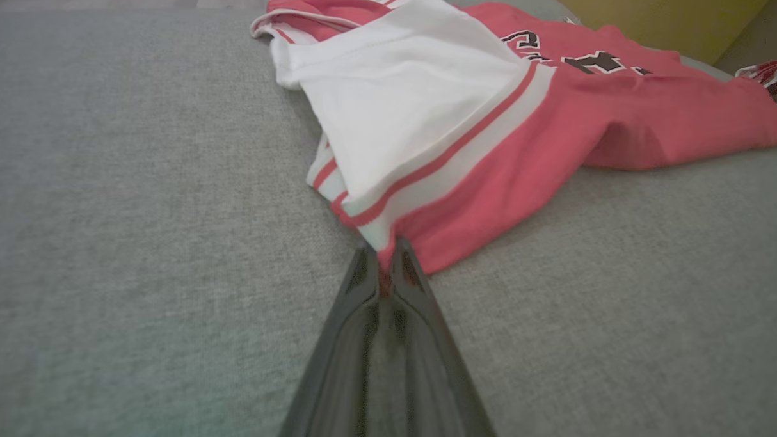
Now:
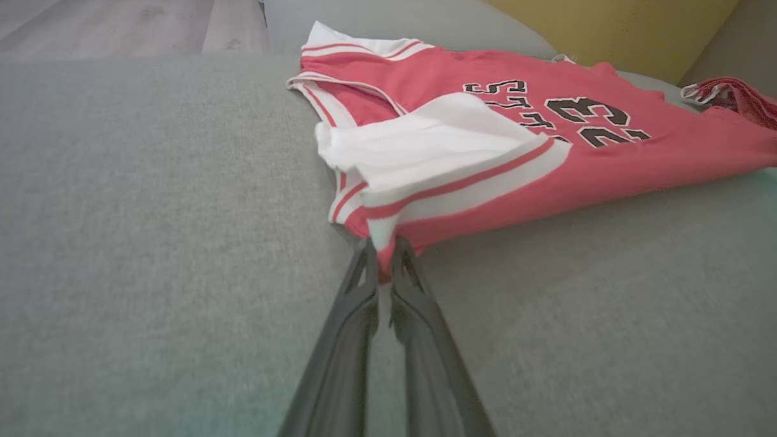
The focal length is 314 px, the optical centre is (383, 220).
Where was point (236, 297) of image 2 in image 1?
[143, 391]
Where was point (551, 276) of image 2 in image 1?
[647, 334]
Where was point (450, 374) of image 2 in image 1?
on the gripper
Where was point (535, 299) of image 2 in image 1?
[630, 377]
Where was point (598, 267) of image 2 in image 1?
[705, 315]
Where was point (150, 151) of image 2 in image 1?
[55, 128]
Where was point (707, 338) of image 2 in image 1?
out of view
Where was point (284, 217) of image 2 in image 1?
[240, 238]
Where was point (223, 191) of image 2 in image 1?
[148, 193]
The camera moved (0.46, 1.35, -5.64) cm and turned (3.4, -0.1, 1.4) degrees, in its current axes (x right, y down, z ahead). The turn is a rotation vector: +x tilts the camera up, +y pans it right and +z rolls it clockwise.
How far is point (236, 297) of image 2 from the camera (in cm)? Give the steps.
Same point in image 1: (143, 391)
Lens distortion: too large to triangulate
Estimated depth: about 12.2 cm
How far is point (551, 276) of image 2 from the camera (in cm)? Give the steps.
Same point in image 1: (647, 334)
Lens distortion: too large to triangulate
Estimated depth: about 15.3 cm
